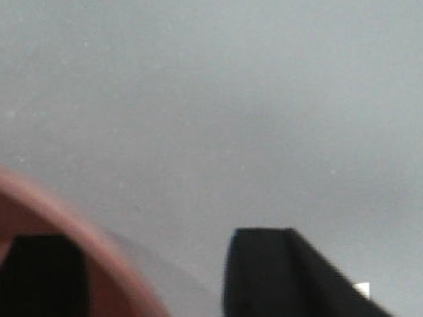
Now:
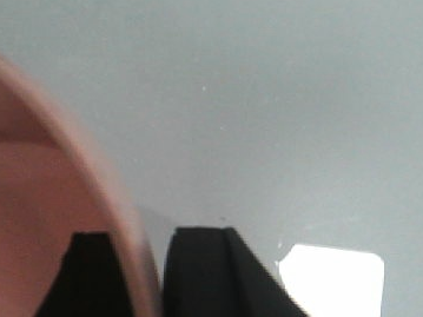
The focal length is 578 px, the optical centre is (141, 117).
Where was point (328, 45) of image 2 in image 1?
[284, 68]
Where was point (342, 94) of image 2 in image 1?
[311, 132]
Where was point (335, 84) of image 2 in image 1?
[300, 119]
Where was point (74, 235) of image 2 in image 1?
on the gripper
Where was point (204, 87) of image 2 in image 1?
[127, 144]
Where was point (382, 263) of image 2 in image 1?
out of view
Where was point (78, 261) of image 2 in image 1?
on the gripper
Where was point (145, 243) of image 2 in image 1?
out of view
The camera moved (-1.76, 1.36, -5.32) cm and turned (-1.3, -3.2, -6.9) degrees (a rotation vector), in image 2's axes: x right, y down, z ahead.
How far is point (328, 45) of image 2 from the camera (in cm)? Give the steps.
Match in image 1: (284, 68)
Lens distortion: small
With the camera's turn undone = (284, 68) rotated by (1.3, 3.2, 6.9) degrees = (325, 74)
Parallax in y = 74 - 45 = 29 px
Pixels from centre = 74 - 117 = -43 px
Depth = (focal length * move down - pixels from centre * move ahead) / parallax = (578 * 1.36 - (-43) * (-5.32)) / 29 = (786.08 - 228.76) / 29 = 557.32 / 29 = 19.2 cm
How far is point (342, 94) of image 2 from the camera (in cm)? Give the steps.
Match in image 1: (311, 132)
Lens distortion: small
With the camera's turn undone = (311, 132) rotated by (1.3, 3.2, 6.9) degrees = (344, 142)
Parallax in y = 142 - 94 = 48 px
Pixels from centre = 142 - 117 = 25 px
Depth = (focal length * move down - pixels from centre * move ahead) / parallax = (578 * 1.36 - 25 * (-5.32)) / 48 = (786.08 - (-133)) / 48 = 919.08 / 48 = 19.1 cm
